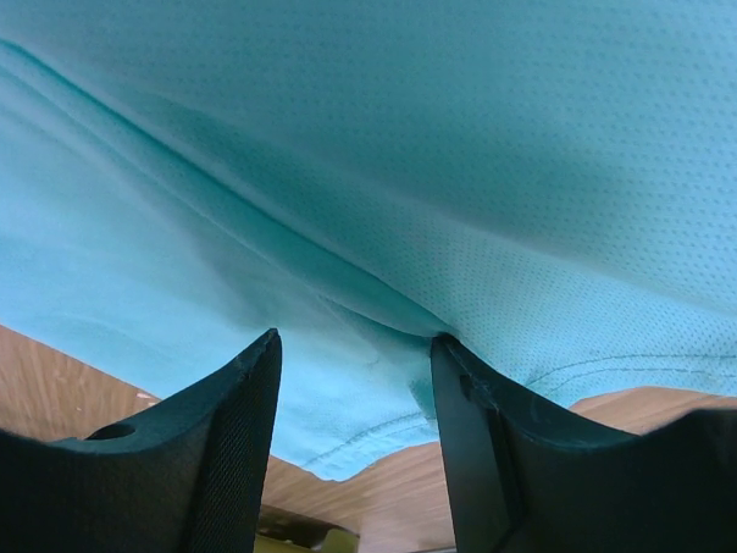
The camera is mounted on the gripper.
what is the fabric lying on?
a brown wood-look surface
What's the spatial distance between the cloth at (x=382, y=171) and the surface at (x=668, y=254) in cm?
6.5
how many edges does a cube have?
twelve edges
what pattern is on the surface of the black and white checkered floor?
it's not checkered, it's brown and wood-like
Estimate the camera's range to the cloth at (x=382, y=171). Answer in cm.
10.3
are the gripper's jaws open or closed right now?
open, with a gap between them
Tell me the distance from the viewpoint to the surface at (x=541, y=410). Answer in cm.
8.5
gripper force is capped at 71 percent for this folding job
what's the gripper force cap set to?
the gripper force is capped at 71 percent.
